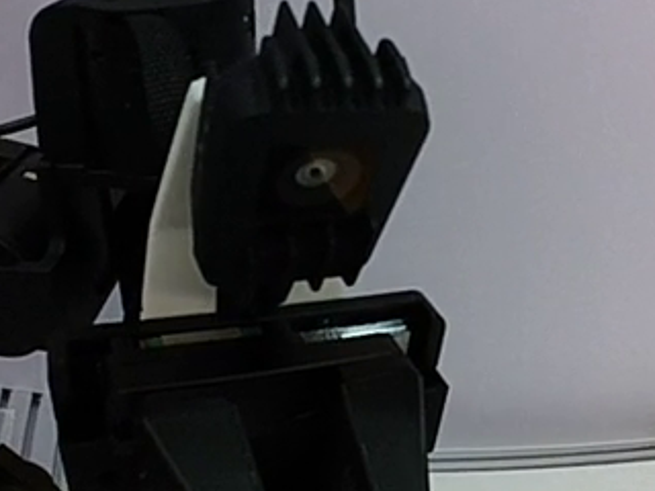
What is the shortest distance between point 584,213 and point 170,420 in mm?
519

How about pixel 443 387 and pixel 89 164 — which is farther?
pixel 89 164

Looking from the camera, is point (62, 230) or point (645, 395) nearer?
point (62, 230)

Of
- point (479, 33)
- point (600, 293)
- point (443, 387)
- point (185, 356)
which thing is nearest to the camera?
point (185, 356)

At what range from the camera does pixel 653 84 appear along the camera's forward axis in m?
0.519

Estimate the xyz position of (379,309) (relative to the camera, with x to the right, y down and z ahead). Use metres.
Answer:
(0.014, 0.017, 0.182)

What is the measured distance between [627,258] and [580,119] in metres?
0.169

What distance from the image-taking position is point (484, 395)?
2.277ft

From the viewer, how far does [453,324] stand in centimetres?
63.1

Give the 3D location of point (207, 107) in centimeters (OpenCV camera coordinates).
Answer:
(-1.9, -2.2, 10.9)

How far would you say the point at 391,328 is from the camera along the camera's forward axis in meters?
0.180

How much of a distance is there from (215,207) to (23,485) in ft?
1.130

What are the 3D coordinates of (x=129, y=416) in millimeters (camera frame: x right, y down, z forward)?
(-43, 37, 143)

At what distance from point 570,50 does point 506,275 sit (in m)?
0.212

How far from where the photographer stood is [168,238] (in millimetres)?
154

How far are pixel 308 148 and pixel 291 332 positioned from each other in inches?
2.72

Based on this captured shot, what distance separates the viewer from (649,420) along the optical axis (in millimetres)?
778

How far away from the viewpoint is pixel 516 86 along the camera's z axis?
19.90 inches

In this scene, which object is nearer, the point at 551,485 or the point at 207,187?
the point at 207,187

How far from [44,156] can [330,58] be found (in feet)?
0.485

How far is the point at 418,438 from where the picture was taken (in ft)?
0.483

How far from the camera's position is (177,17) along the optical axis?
186 mm

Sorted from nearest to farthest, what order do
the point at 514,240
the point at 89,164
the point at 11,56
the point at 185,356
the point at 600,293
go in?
the point at 185,356
the point at 89,164
the point at 11,56
the point at 514,240
the point at 600,293
